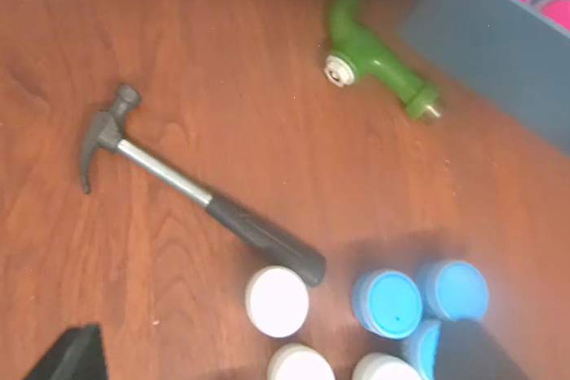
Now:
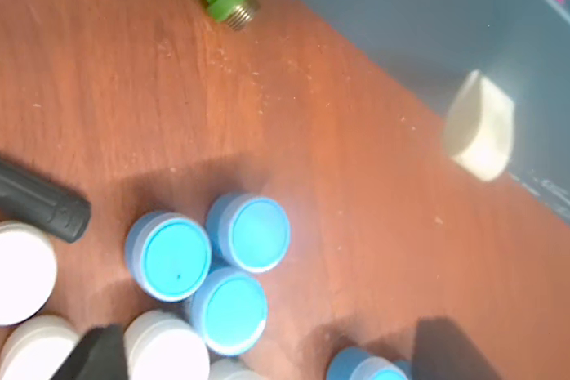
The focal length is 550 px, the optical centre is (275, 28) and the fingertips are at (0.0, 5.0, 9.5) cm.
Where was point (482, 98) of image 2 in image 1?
out of view
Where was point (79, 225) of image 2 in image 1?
[319, 274]
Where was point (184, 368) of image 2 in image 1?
out of view
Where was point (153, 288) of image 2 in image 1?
[378, 327]
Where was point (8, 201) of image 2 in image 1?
[271, 250]
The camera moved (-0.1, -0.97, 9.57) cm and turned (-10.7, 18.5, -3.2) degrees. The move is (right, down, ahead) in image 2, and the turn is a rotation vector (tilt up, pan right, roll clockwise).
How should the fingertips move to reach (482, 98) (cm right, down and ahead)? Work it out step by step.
Same point in image 1: out of view, so can't triangulate
Depth by eye ≈ 13.9 cm
Right of the camera ≈ 5.2 cm
Down from the camera ≈ 1.6 cm
Offset = (right, down, depth) − fingertips = (5.2, 1.6, 13.9) − (0.0, 5.0, 9.5) = (5.2, -3.4, 4.4) cm
If I closed now, would that point be between the fingertips? no
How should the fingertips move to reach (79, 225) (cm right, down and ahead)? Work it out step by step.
Same point in image 1: (319, 274)
Lens distortion: small, but non-square pixels can throw off triangulation
Depth by eye ≈ 24.9 cm
Right of the camera ≈ -8.8 cm
Down from the camera ≈ 8.3 cm
Offset = (right, down, depth) − fingertips = (-8.8, 8.3, 24.9) − (0.0, 5.0, 9.5) = (-8.8, 3.3, 15.4) cm
If I closed now, would that point be between the fingertips? no
